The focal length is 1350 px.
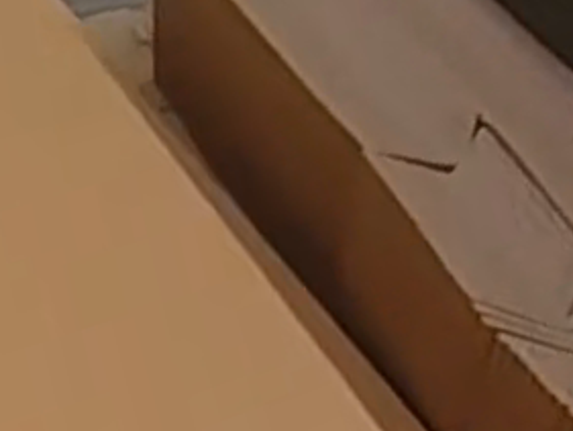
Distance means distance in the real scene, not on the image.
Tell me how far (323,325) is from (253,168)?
18.6cm

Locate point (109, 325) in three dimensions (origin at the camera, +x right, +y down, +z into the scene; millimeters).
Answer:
(-77, 48, 587)

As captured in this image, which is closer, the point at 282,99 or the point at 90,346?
the point at 90,346

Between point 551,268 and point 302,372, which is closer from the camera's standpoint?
point 302,372

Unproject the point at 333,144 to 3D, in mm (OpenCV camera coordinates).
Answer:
(30, -45, 858)

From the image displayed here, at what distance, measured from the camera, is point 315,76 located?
34.66 inches

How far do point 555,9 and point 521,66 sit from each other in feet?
0.346

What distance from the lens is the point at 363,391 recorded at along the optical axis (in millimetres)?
823

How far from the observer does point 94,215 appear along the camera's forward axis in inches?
24.90

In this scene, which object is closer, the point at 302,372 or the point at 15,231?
the point at 302,372

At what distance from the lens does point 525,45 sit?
0.936m

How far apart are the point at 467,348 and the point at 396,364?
11.5 cm

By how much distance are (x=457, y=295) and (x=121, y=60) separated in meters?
0.523

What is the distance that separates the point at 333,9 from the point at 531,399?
1.140 ft

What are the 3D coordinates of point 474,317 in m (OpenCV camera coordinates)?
(0.103, 0.056, 0.735)

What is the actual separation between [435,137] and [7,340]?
341mm

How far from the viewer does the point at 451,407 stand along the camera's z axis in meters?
0.802

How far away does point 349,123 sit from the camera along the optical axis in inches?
33.34

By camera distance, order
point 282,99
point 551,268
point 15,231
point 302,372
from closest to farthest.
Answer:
1. point 302,372
2. point 15,231
3. point 551,268
4. point 282,99

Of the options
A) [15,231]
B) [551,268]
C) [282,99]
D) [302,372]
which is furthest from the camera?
[282,99]

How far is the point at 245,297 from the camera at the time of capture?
0.582 metres

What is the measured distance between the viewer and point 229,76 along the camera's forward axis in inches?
39.05

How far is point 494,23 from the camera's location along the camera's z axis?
3.139ft
